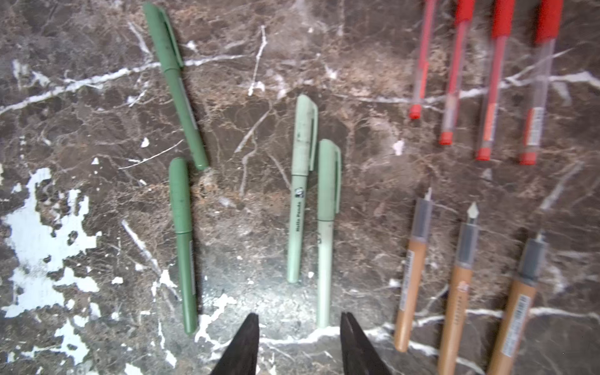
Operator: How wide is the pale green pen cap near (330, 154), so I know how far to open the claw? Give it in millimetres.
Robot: about 19 millimetres
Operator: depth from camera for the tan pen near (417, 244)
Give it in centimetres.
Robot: about 16 centimetres
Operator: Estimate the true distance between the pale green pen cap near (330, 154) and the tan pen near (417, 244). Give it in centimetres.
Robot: about 9 centimetres
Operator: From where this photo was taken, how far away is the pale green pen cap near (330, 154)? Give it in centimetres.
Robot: about 16 centimetres
